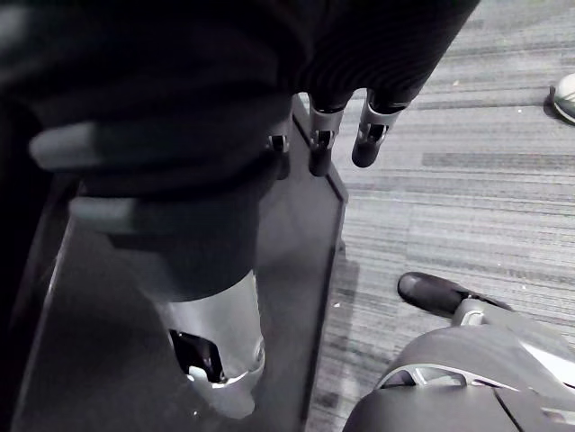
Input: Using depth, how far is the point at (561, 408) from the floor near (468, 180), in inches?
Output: about 21.9 inches
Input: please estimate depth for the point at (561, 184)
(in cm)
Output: about 52.8 centimeters
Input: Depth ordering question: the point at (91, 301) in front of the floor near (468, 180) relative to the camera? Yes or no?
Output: yes
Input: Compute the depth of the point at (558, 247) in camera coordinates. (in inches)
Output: about 19.8 inches
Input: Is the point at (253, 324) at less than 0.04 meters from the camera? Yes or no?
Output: no
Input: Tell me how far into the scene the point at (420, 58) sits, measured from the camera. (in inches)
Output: about 2.9 inches
